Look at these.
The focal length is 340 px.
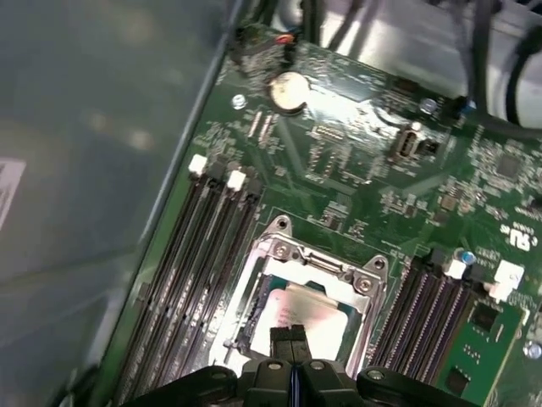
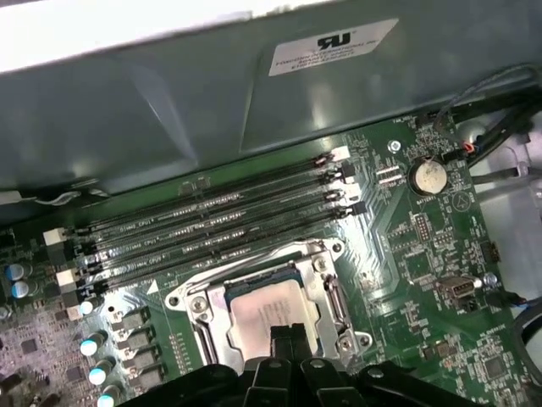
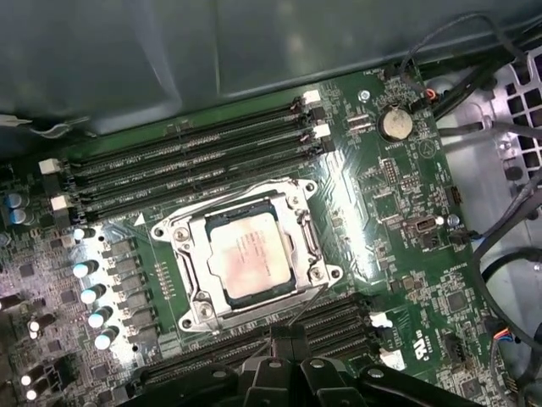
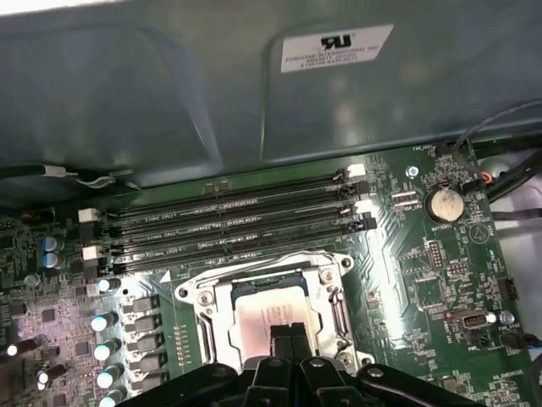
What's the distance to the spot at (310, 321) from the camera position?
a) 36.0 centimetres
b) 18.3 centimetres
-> b
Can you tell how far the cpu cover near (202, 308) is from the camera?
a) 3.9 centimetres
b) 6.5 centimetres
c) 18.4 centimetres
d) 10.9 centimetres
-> c
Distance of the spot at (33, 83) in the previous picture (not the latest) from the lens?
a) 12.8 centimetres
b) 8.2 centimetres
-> a
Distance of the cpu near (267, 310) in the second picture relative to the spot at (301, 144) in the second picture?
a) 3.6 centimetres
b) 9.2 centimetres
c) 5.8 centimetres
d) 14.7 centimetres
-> b
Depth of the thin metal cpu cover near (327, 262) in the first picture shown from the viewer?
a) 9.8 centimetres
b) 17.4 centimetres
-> b
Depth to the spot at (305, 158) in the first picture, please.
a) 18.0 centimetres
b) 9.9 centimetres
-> a
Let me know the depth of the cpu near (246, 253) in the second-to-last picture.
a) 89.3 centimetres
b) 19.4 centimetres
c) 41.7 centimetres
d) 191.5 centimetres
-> b
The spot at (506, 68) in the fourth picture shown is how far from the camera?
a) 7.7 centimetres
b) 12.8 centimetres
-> b
